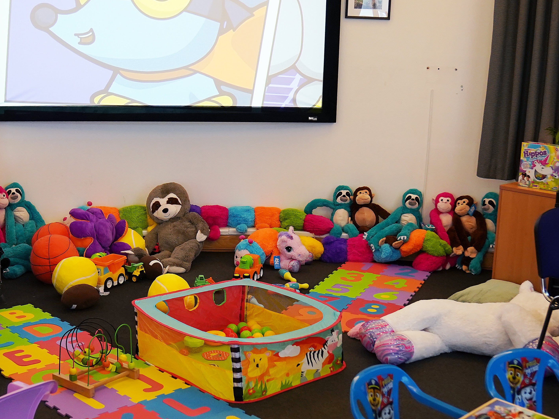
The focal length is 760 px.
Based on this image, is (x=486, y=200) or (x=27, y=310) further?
(x=486, y=200)

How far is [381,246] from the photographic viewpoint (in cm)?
551

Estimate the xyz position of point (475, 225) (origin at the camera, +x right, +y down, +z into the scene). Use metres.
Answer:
(1.39, 0.11, 5.50)

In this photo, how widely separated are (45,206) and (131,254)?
0.90m

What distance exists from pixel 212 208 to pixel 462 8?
7.68 feet

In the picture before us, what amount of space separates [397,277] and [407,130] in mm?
1258

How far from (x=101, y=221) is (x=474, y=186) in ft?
9.20

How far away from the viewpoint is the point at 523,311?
3.88m

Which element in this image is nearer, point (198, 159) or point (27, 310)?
point (27, 310)

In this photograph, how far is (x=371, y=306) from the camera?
4.51 meters

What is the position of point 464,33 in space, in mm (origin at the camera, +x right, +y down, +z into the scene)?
(1349, -1287, 5697)

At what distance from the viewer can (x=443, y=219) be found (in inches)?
221

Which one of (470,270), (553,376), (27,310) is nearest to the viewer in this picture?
(553,376)

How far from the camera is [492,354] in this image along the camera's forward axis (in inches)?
151

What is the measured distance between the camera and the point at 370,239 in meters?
5.58

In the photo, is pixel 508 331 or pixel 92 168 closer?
pixel 508 331

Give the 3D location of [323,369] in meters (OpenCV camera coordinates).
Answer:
(0.20, 0.73, 3.49)

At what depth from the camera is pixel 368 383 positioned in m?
2.27

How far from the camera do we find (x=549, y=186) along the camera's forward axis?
476cm

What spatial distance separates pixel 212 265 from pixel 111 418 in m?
2.34

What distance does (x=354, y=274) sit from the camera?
5249 millimetres

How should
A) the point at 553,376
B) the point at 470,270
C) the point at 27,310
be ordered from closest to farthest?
the point at 553,376, the point at 27,310, the point at 470,270

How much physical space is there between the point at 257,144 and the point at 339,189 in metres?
0.71
